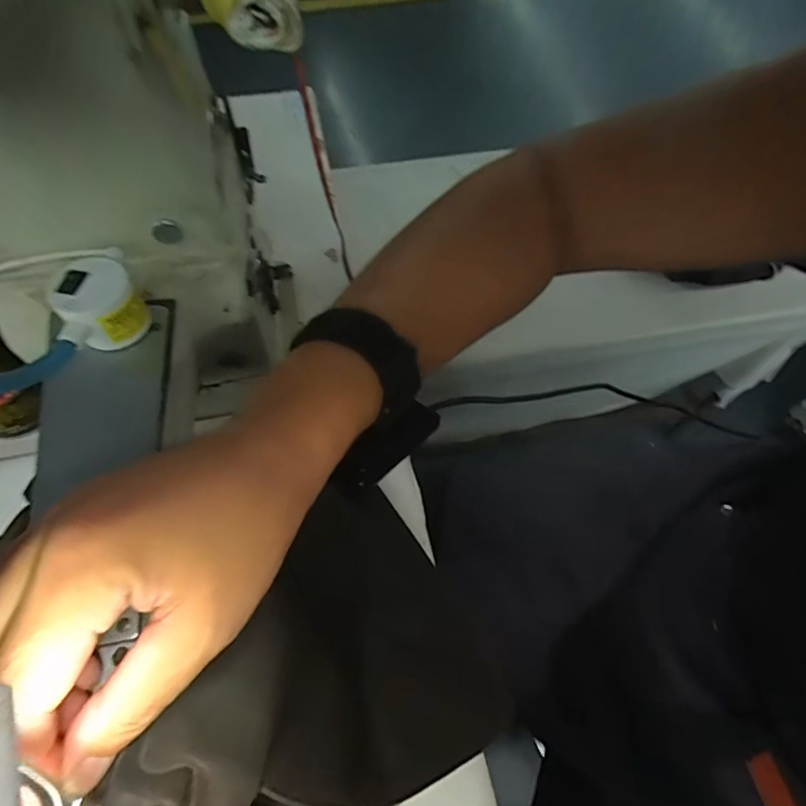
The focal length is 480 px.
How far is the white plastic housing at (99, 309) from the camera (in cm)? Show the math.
Opposite edges: (49, 306), (147, 306)
Actual span ≈ 4.9 cm
Span in pixels = 147 - 49 = 98 px
Depth = focal length × actual span / span in pixels = 480 × 4.9 / 98 = 24.0 cm
